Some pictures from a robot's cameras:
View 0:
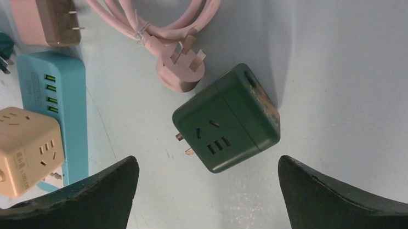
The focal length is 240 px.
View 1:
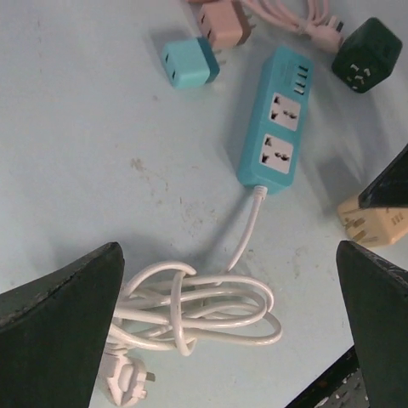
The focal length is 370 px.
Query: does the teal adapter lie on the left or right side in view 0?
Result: left
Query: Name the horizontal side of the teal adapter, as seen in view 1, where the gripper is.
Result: left
